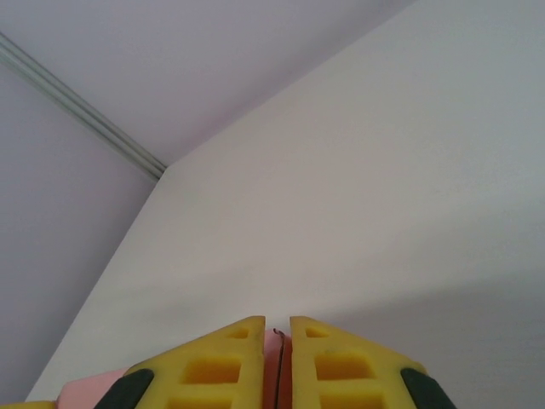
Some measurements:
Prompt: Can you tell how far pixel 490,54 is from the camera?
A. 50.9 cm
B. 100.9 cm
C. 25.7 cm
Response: C

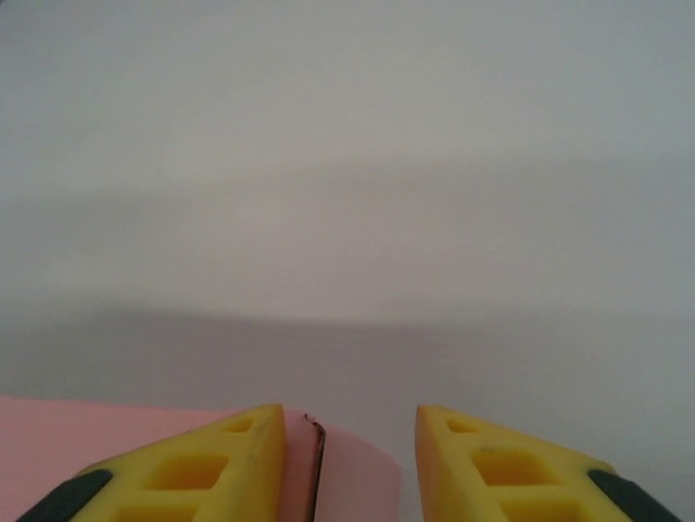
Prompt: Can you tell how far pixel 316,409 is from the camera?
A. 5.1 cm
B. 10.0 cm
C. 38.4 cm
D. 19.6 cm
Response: D

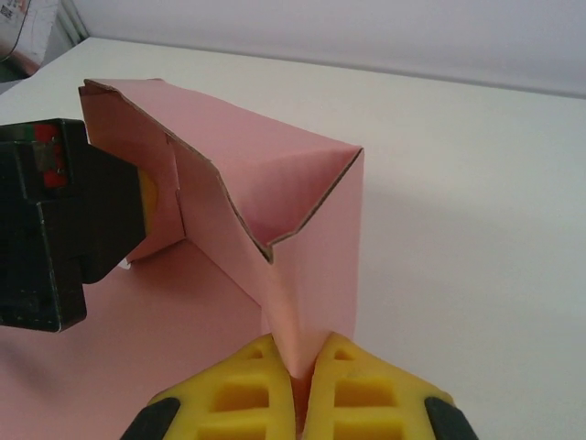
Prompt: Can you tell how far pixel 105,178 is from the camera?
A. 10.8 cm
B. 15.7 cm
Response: B

